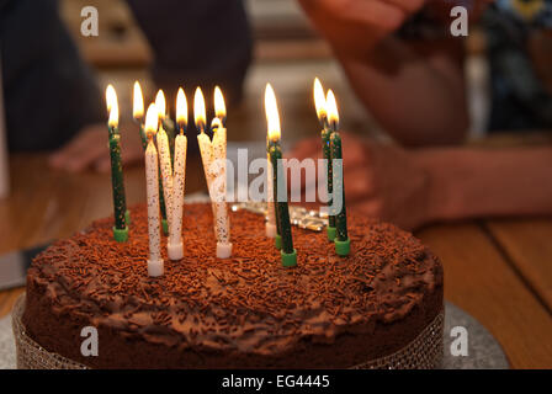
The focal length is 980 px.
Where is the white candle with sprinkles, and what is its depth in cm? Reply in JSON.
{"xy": [153, 196], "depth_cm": 50.8}
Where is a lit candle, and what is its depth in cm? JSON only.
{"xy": [279, 180], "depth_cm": 49.2}
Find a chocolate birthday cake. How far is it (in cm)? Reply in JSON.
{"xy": [237, 297], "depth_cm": 49.3}
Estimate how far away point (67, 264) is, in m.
0.533
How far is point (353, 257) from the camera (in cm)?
53.6
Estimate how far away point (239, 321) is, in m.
0.477
